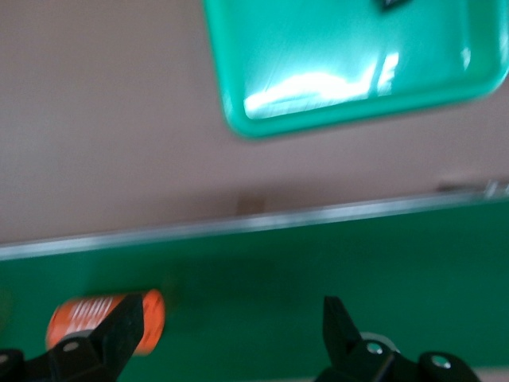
Along the gripper's pointing direction, how far is the fingertip plane from the orange cylinder (m)? 0.084 m
left or right for the orange cylinder Left
